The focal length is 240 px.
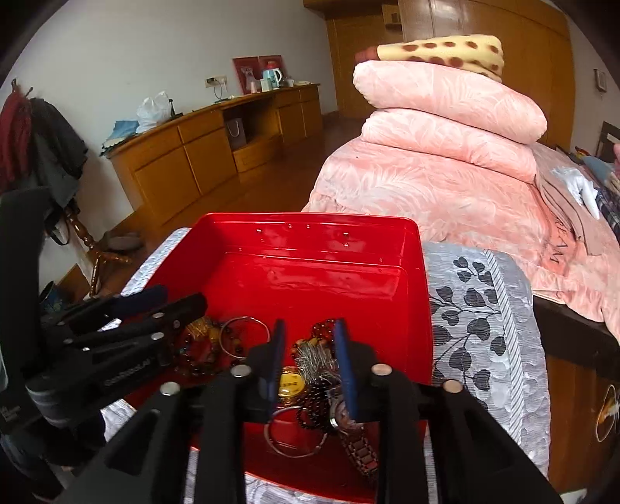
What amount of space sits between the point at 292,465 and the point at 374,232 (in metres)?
0.221

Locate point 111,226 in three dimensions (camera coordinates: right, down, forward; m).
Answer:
(-1.497, -0.283, 1.324)

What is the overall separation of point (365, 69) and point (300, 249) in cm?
69.4

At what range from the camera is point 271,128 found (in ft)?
6.329

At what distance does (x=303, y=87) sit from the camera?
1965 mm

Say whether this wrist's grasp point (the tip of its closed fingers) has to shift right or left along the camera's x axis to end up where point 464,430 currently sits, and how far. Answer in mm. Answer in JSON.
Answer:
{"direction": "right", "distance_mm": 41}

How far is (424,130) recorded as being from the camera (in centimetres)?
58.5

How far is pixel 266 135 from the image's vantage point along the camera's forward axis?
186.5cm

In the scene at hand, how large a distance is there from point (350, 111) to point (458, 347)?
4024 millimetres

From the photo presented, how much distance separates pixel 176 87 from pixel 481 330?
2270 mm

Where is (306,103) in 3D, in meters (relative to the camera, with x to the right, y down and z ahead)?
(-0.037, -1.686, 2.088)

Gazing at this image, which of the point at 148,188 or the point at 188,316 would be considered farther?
the point at 148,188

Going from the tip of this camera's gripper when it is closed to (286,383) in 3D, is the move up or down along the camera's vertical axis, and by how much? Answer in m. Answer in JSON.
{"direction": "down", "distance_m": 0.058}

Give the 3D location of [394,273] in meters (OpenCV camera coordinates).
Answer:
(0.093, 0.010, 0.252)

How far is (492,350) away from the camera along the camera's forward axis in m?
0.165

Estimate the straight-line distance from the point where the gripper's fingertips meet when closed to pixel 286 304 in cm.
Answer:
11.5

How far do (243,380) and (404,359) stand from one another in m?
0.158

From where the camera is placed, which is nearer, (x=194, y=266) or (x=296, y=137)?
(x=194, y=266)

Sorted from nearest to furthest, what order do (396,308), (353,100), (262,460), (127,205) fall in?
(262,460), (396,308), (127,205), (353,100)

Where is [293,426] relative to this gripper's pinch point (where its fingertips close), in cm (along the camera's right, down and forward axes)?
(-1.4, 8.8, 2.4)

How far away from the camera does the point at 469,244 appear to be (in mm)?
509

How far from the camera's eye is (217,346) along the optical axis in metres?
0.205

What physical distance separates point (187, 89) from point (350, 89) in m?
2.630

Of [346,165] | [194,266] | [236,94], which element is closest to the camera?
[194,266]

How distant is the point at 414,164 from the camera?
1.968 ft

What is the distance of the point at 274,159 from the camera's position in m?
1.950

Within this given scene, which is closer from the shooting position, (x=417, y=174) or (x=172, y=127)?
(x=417, y=174)
